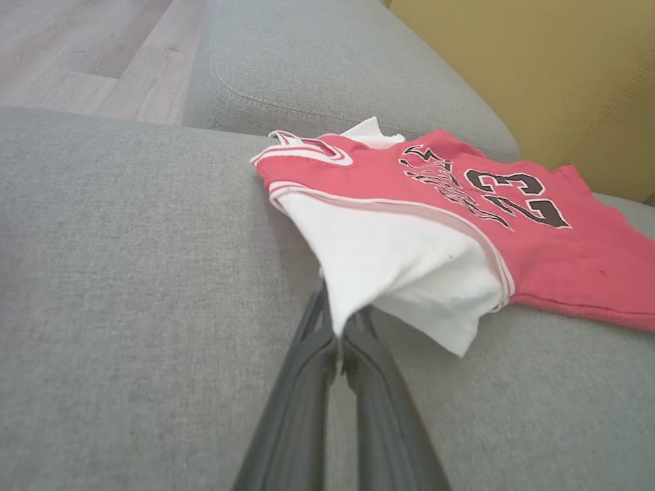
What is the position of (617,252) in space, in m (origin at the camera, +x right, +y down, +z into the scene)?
(0.244, 0.006, 0.268)

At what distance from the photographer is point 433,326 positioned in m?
0.142

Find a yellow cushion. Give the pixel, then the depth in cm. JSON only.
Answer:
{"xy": [583, 75], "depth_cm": 51.7}

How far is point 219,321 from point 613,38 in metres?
0.685

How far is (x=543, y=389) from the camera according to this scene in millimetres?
177

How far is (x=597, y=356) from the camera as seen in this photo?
20.4 centimetres

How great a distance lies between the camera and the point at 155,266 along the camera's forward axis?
0.167m

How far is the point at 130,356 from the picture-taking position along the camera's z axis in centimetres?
13.7

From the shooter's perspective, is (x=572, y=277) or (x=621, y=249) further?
(x=621, y=249)

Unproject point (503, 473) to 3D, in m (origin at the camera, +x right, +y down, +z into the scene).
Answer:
(0.077, 0.101, 0.144)

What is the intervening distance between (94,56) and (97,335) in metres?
1.256

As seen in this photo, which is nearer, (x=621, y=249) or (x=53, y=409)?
(x=53, y=409)

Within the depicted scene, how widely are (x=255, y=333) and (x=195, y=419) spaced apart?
42 mm

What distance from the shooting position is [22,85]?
83.2 cm

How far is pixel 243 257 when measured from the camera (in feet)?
0.606

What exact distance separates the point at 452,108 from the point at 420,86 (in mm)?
64

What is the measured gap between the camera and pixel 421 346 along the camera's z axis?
175 millimetres

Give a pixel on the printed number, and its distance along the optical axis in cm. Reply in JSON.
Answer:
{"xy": [508, 194], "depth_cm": 28.8}

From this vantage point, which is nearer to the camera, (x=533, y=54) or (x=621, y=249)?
(x=621, y=249)
